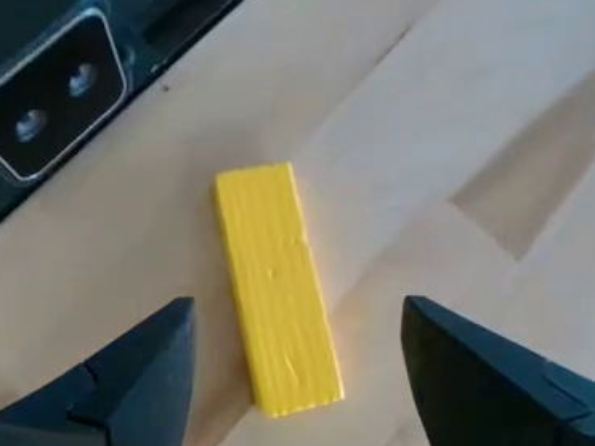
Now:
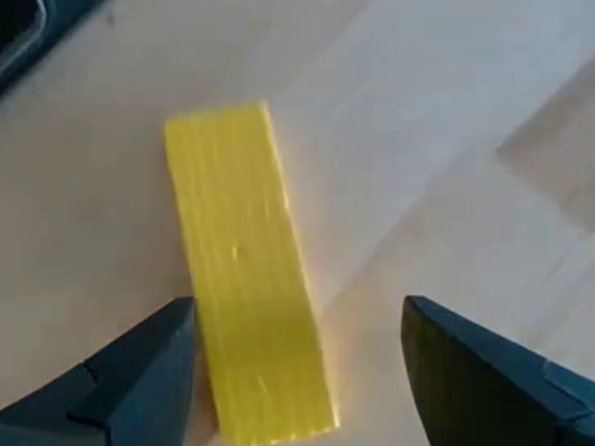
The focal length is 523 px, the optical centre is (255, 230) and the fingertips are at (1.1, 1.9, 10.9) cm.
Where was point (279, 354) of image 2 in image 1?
[301, 345]
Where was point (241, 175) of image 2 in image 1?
[273, 217]
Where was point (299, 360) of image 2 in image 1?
[314, 348]
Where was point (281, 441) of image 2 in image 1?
[303, 409]
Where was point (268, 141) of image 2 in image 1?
[292, 193]
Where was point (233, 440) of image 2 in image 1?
[270, 407]
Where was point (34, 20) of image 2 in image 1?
[119, 96]
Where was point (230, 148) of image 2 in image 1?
[265, 197]
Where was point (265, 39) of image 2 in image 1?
[284, 111]
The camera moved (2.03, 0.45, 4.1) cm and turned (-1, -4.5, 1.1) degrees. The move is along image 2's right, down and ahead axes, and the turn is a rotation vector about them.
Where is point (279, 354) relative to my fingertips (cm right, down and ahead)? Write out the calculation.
Same point in image 1: (301, 345)
Lens distortion: small
Without the rotation = (301, 345) rotated by (1, 4.5, -1.1) degrees = (345, 335)
Disparity in x = 345 − 279 = 66 px
Pixels from centre = 345 − 255 = 90 px
Depth = (focal length × move right − pixels from centre × move ahead) / disparity = (523 × 2.03 − 90 × 4.1) / 66 = (1061.69 − 369) / 66 = 692.69 / 66 = 10.5 cm
Right of the camera = (x − centre x) × depth / focal length = (279 − 255) × 10.5 / 523 = 0.5 cm
Down from the camera = (y − centre y) × depth / focal length = (354 − 230) × 10.5 / 523 = 2.5 cm
From the fingertips = (right, down, depth) − fingertips = (0.5, 2.5, 10.5) − (1.1, 1.9, 10.9) = (-0.6, 0.6, -0.4) cm
Between the fingers? yes
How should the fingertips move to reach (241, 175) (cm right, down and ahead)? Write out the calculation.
Same point in image 1: (273, 217)
Lens distortion: small
Without the rotation = (273, 217) rotated by (1, 4.5, -1.1) degrees = (314, 207)
Disparity in x = 314 − 241 = 73 px
Pixels from centre = 314 − 255 = 59 px
Depth = (focal length × move right − pixels from centre × move ahead) / disparity = (523 × 2.03 − 59 × 4.1) / 73 = (1061.69 − 241.9) / 73 = 819.79 / 73 = 11.2 cm
Right of the camera = (x − centre x) × depth / focal length = (241 − 255) × 11.2 / 523 = -0.3 cm
Down from the camera = (y − centre y) × depth / focal length = (175 − 230) × 11.2 / 523 = -1.2 cm
From the fingertips = (right, down, depth) − fingertips = (-0.3, -1.2, 11.2) − (1.1, 1.9, 10.9) = (-1.4, -3.1, 0.3) cm
Between the fingers? no
